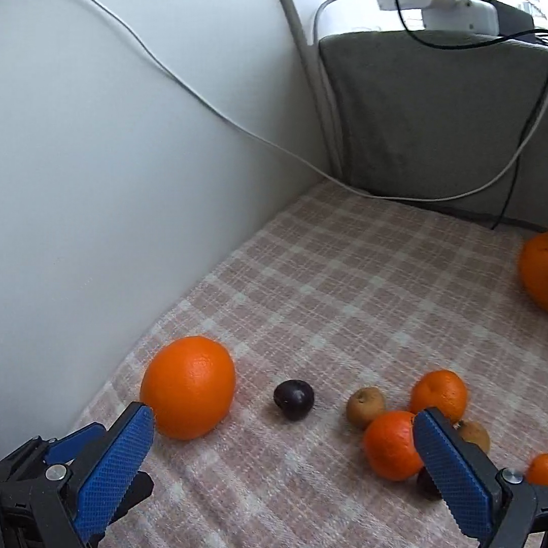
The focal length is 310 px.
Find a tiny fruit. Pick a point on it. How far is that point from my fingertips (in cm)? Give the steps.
Where the fingertips would meet: pixel (283, 404), depth ≈ 12.9 cm
Tiny fruit: pixel (365, 404), depth ≈ 18.0 cm
Ahead = object depth - fingertip depth = 18.0 - 12.9 = 5.1 cm
Right of the fingertips ≈ 5.0 cm
Down from the fingertips ≈ 1.6 cm
Straight-line distance = √(ahead² + right² + down²) = √(5.1² + 5.0² + 1.6²) = 7.3 cm
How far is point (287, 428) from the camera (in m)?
0.203
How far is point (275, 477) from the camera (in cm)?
18.4
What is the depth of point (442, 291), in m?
0.235
